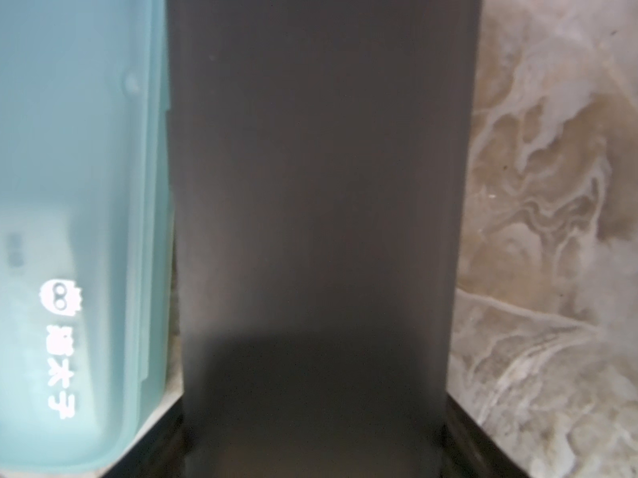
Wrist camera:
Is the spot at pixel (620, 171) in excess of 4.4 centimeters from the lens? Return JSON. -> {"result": true}
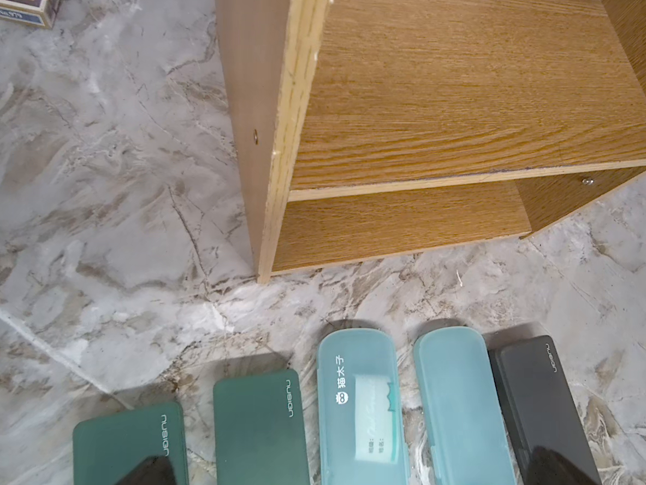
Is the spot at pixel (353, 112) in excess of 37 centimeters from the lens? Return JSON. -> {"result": false}
